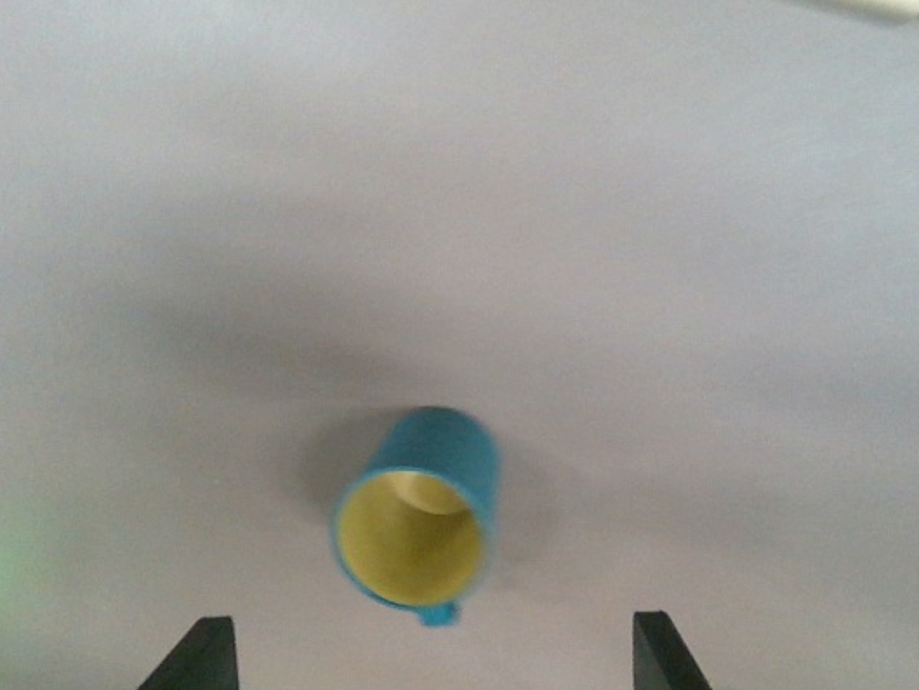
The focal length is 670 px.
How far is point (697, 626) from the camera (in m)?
0.439
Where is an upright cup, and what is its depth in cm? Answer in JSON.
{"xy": [419, 529], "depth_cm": 39.9}
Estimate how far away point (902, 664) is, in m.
0.432
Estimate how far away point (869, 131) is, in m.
0.341
